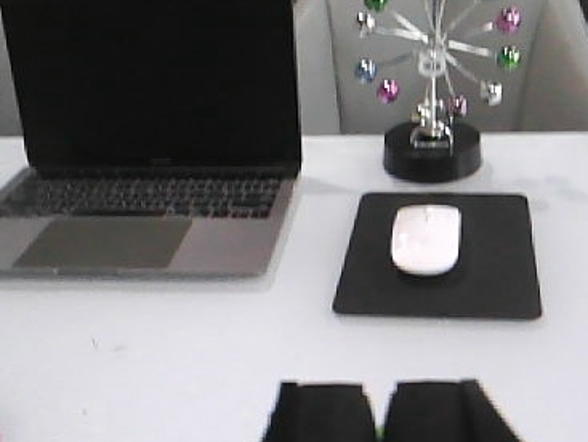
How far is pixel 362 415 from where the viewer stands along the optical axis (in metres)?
0.106

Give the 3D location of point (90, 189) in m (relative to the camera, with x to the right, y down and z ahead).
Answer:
(-0.205, -0.031, 0.825)

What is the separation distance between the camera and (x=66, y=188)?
0.833m

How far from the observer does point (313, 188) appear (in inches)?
31.75

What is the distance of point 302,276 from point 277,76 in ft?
0.783

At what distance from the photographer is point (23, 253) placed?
28.62 inches

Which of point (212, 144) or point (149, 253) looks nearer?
point (149, 253)

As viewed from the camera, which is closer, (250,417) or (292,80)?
(250,417)

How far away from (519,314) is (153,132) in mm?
447

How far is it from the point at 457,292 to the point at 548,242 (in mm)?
114

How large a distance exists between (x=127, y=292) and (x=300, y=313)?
15.2 centimetres

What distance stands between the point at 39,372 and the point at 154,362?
8.2 cm

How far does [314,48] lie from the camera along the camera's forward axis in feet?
3.393

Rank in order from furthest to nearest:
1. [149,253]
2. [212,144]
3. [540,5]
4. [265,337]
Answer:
[540,5], [212,144], [149,253], [265,337]

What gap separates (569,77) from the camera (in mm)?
930

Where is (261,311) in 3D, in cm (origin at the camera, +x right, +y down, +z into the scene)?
(-2.5, 7.2, 63.2)

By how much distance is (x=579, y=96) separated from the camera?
91.9 cm

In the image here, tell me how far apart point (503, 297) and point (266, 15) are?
1.209 feet

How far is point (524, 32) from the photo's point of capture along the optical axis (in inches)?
38.57

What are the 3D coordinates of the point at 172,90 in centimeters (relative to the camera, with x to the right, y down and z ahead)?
(-12.5, -13.5, 83.3)

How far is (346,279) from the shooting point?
2.149 ft

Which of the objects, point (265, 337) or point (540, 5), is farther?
point (540, 5)

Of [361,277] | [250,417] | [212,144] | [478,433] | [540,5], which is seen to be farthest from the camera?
[540,5]
